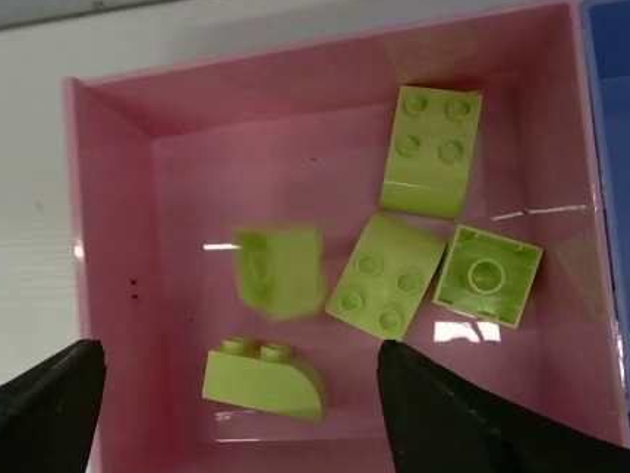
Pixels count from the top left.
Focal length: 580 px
In a NumPy image array indexed as img[row, col] with row 0 at the top, is the row index of the green brick at 488,271 smaller than that of the yellow-green lego at 434,139? No.
Starting from the middle of the photo, should the arm slide left or right to touch the yellow-green lego at 434,139? Right.
